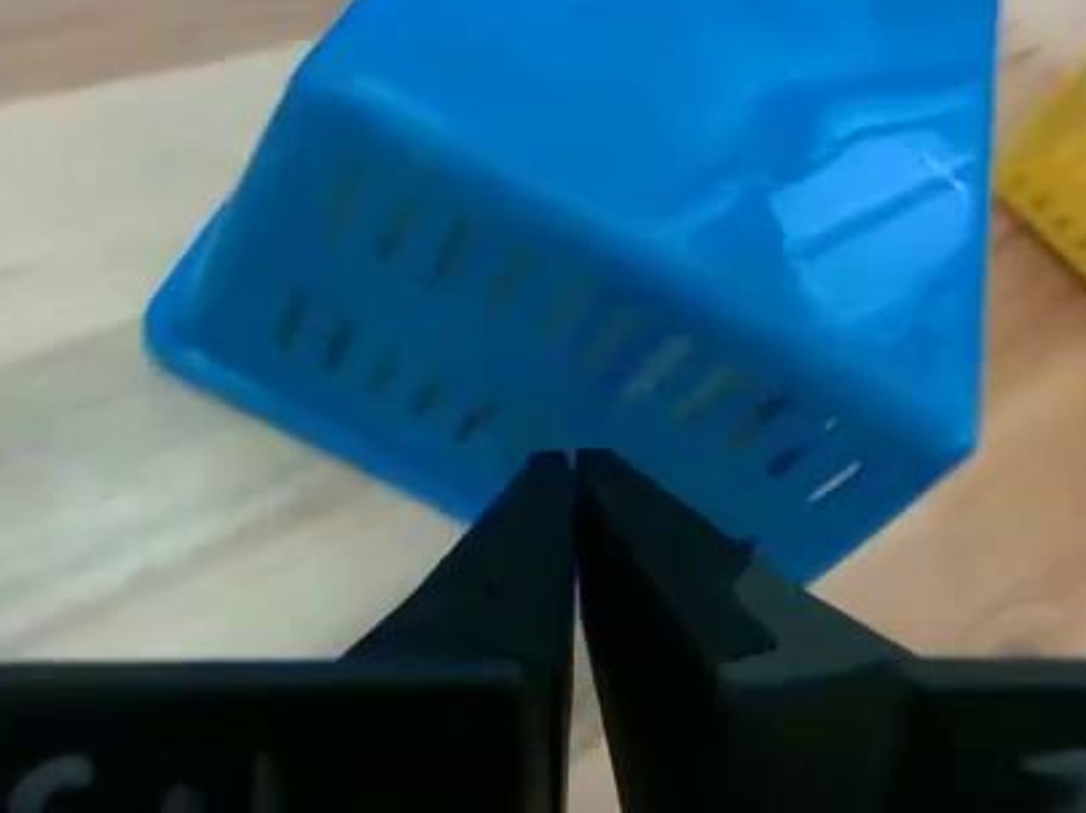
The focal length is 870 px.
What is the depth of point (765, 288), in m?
0.091
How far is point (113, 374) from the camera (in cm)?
12.4
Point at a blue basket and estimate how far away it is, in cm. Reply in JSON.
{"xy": [599, 226], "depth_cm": 8.8}
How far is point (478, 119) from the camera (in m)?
0.088
